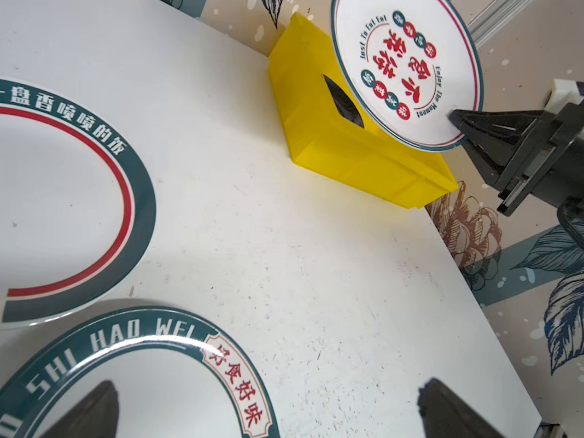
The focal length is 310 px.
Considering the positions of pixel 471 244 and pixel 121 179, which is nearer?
pixel 121 179

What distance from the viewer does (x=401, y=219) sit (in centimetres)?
62.7

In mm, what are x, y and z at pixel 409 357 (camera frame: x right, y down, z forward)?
(149, 167, 416)

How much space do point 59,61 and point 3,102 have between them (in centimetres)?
8.4

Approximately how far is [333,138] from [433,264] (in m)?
0.335

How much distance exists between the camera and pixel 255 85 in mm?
508

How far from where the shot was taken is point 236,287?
289 mm

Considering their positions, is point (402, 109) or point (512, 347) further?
point (512, 347)

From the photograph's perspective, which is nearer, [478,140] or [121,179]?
[121,179]

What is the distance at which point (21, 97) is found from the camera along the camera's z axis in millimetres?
226

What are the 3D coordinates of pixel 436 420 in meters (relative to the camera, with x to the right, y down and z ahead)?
(0.040, 0.052, 0.090)

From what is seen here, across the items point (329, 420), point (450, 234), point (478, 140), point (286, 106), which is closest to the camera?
point (329, 420)

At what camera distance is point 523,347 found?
668 mm

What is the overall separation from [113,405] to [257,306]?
8.16 inches

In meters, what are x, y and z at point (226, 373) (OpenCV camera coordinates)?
(-0.051, 0.111, 0.235)

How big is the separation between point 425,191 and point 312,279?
1.154 ft

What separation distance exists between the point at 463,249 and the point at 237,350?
26.49 inches

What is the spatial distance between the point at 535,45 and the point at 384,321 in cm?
64.4

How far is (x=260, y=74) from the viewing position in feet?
1.774

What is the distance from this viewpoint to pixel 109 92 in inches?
11.86

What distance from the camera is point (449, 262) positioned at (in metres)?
0.678

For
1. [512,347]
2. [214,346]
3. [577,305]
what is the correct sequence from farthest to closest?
[512,347], [577,305], [214,346]

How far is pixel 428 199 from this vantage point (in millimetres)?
642
